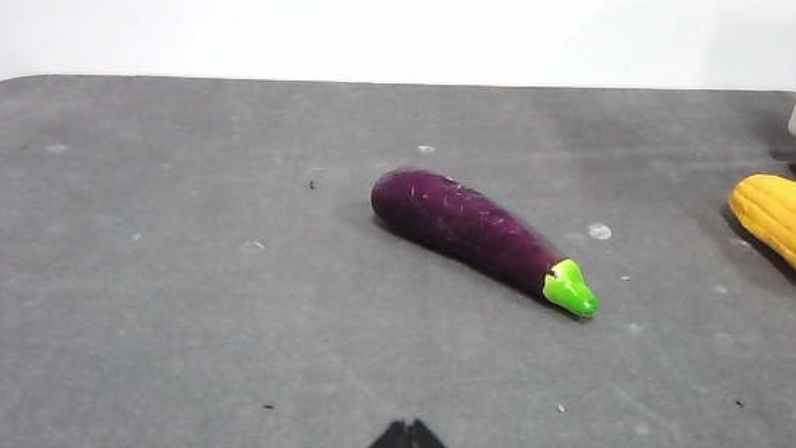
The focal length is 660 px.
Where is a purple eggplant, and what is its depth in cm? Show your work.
Location: (476, 232)
Endpoints: (475, 269), (503, 208)
Size in the image = sqrt((503 - 475)^2 + (269 - 208)^2) = 67 px
Physical size: about 4.0 cm
Depth = focal length * physical size / size in the image = 660 * 4.0 / 67 = 39.4 cm
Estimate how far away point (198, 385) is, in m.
0.310
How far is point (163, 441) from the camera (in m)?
0.281
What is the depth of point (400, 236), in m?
0.437
